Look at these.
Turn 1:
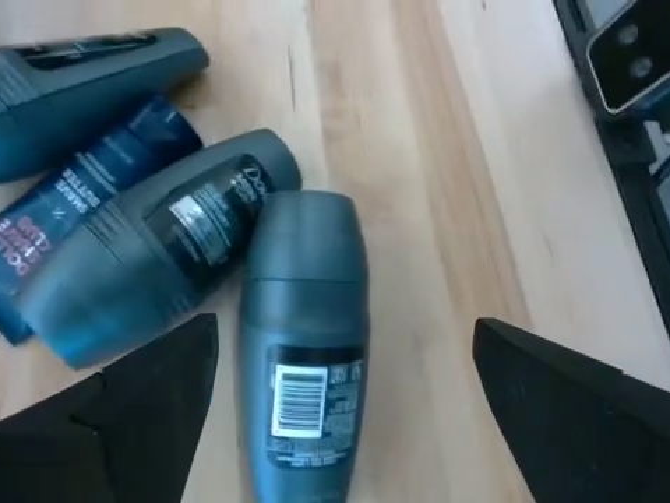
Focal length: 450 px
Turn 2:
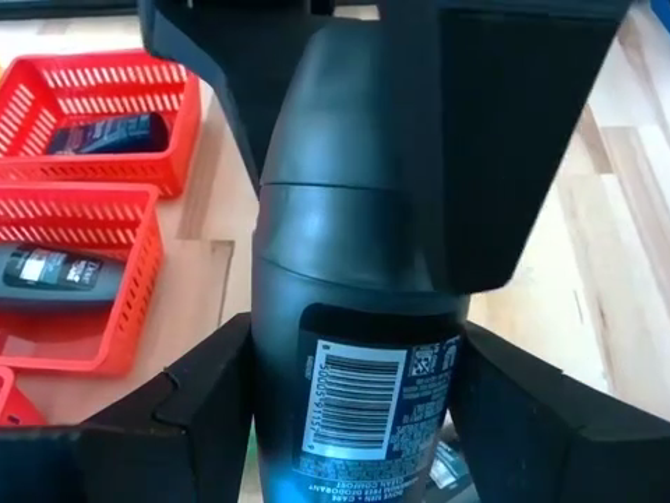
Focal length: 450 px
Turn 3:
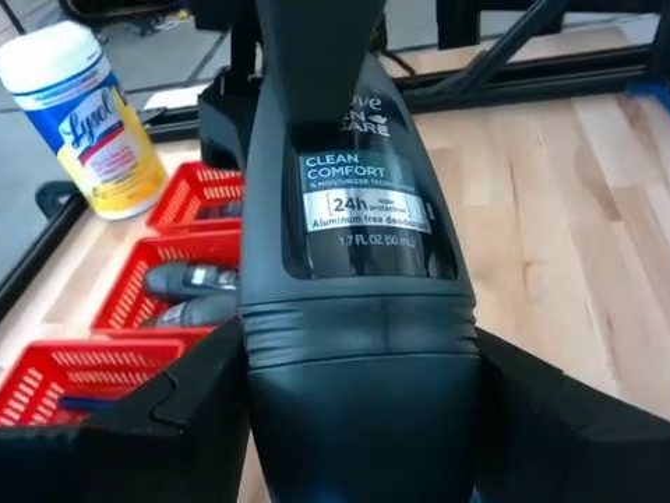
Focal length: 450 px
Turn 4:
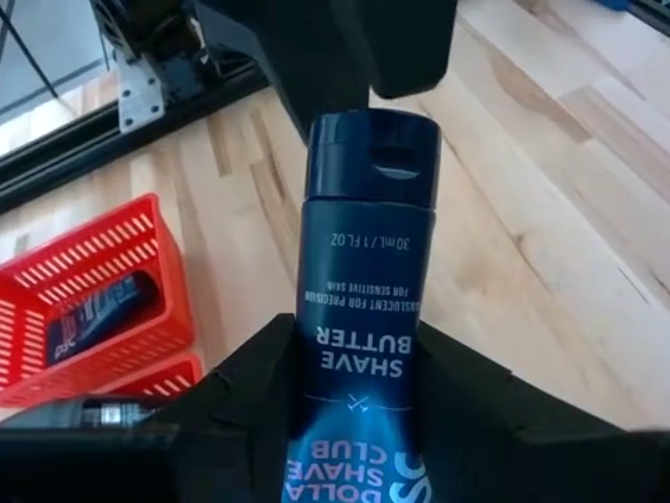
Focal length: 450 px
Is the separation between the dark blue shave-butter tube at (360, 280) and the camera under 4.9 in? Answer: yes
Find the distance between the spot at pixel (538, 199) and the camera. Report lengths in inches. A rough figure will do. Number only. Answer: 12
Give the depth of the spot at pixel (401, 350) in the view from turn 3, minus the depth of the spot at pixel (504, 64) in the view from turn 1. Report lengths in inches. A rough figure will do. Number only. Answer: -6
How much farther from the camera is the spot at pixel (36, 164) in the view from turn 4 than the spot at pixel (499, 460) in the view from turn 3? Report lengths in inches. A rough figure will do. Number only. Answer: 16
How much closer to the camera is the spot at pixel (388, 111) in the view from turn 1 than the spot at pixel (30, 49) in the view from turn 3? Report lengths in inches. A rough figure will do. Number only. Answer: 8
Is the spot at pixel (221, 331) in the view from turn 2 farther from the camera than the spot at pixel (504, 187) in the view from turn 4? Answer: no
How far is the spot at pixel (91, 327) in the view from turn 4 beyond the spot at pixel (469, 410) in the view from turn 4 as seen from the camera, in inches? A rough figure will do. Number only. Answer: 10
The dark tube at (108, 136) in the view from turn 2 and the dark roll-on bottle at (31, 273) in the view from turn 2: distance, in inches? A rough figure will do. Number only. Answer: 5
